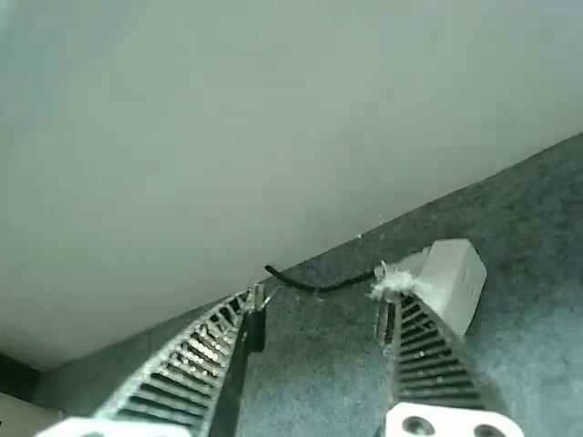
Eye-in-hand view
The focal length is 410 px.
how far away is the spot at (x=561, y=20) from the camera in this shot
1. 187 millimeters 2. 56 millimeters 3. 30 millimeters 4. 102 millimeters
1
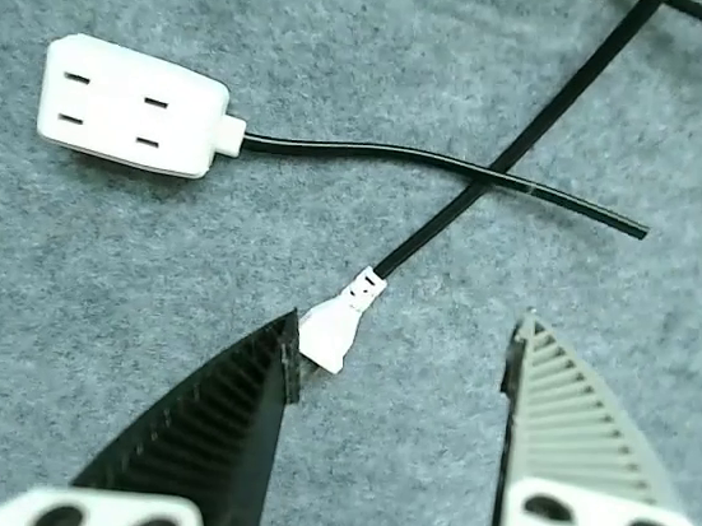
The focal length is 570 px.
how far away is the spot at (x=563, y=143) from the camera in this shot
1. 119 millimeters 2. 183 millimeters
2
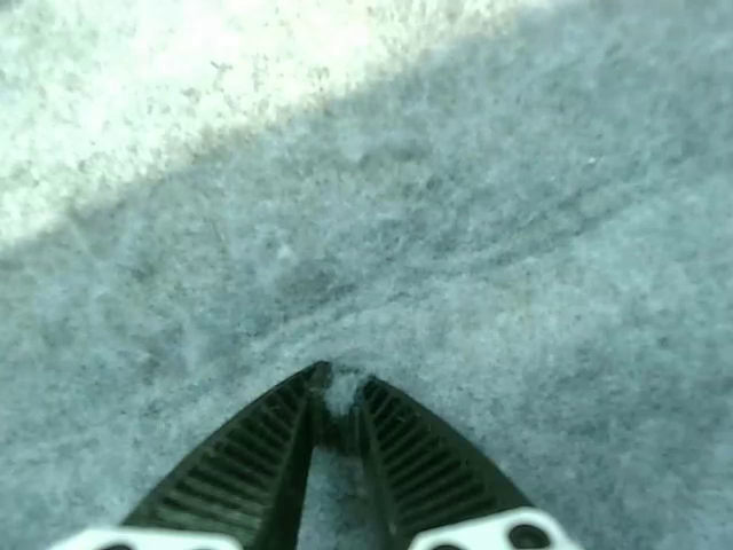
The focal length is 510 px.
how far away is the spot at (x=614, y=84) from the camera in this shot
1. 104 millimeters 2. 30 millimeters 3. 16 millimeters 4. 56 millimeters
1
